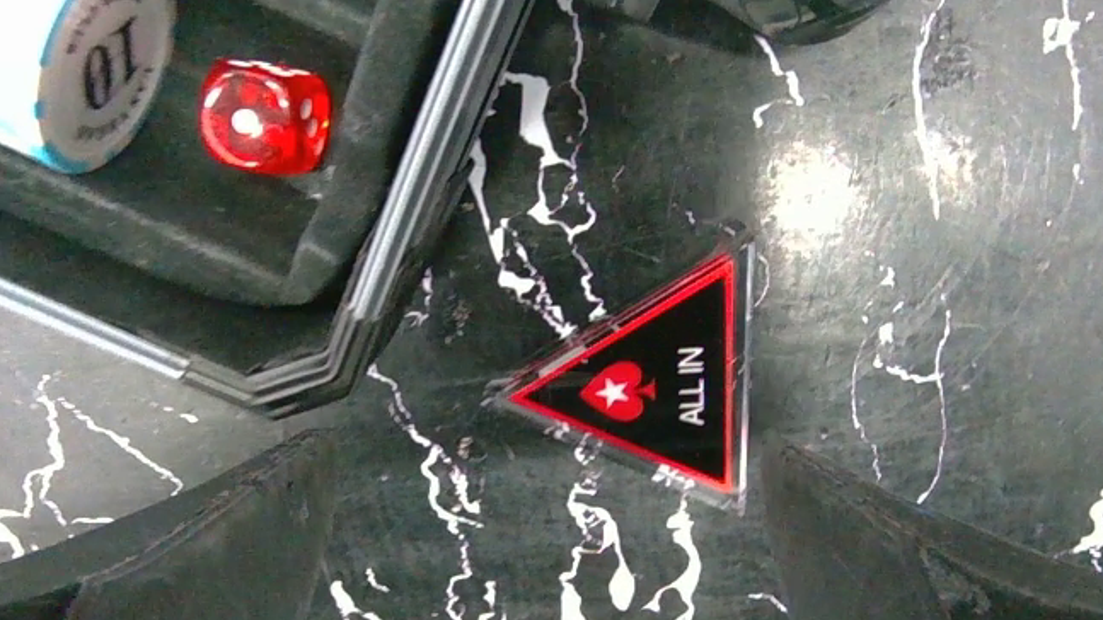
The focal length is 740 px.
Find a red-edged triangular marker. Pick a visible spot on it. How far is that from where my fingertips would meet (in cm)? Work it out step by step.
Where the fingertips would meet: at (544, 452), depth ≈ 14.9 cm
Red-edged triangular marker: at (636, 384), depth ≈ 16.9 cm
Forward = object depth - fingertip depth = 16.9 - 14.9 = 2.0 cm
Right of the fingertips ≈ 2.1 cm
Down from the fingertips ≈ -1.3 cm
Total distance = √(forward² + right² + down²) = √(2.0² + 2.1² + (-1.3)²) = 3.2 cm
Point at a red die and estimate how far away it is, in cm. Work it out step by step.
Pixel: (265, 101)
Edges: (256, 170), (272, 64)
Span in pixels = √((272 - 256)² + (170 - 64)²) = 107 px
Physical span ≈ 1.9 cm
Depth = focal length × physical span / span in pixels = 740 × 1.9 / 107 = 13.1 cm
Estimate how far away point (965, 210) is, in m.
0.154
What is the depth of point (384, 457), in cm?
19.0
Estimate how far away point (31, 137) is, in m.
0.114
